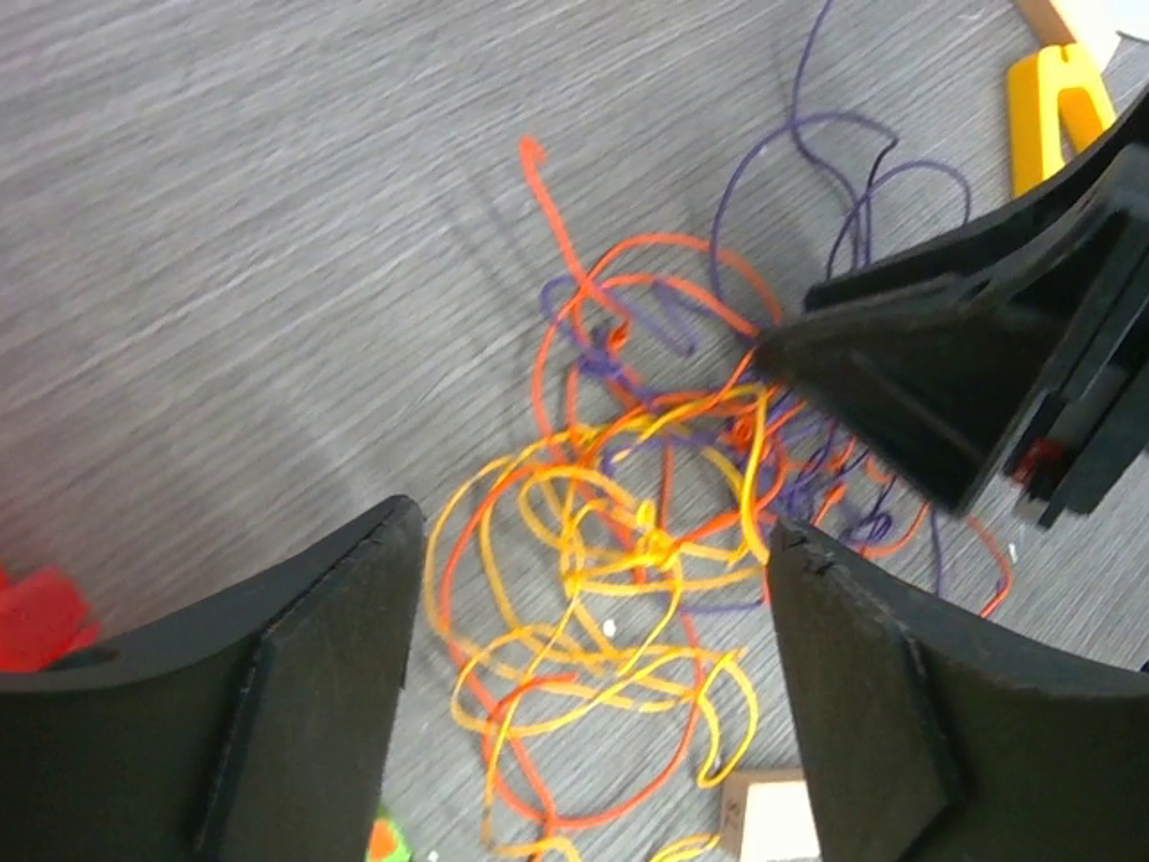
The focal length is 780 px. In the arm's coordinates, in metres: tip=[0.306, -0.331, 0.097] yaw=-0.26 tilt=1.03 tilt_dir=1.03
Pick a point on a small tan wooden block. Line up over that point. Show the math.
Small tan wooden block: at (763, 807)
Going straight down, the gripper lands at: (475, 520)
Gap right in the image ~ 0.094 m
Gap up in the image ~ -0.092 m
Image right, in the arm's axes = (cos(yaw), sin(yaw)) = (cos(-0.26), sin(-0.26)) = (0.966, -0.257)
Image up, in the arm's axes = (-sin(yaw), cos(yaw)) = (0.257, 0.966)
Move = gap right * image right + gap up * image up = 0.094 * (0.966, -0.257) + (-0.092) * (0.257, 0.966) = (0.067, -0.113) m
Goal = tip + move = (0.306, -0.331) + (0.067, -0.113) = (0.373, -0.444) m
Length of the move = sqrt(0.067**2 + (-0.113)**2) = 0.131 m
Already lined up (within 0.02 m)? 0.131 >= 0.02, so no
